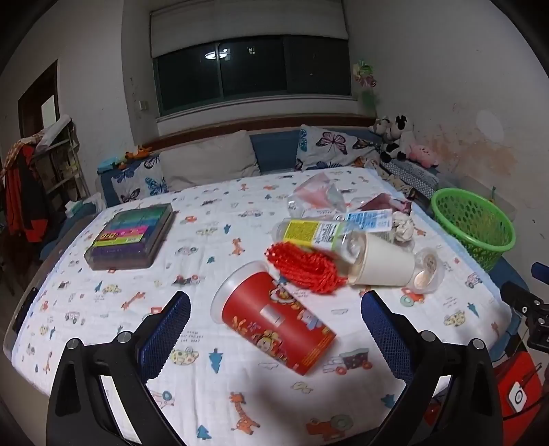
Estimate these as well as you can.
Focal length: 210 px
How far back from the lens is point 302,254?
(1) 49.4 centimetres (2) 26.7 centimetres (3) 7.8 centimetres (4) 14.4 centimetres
2
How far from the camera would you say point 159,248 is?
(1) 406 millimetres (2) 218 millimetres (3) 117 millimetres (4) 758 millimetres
1
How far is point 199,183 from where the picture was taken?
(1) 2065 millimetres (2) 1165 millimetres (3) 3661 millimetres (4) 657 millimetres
2
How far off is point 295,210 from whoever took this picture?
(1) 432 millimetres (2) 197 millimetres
1
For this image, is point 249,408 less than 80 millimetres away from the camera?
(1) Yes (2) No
2
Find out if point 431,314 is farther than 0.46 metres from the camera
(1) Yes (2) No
2
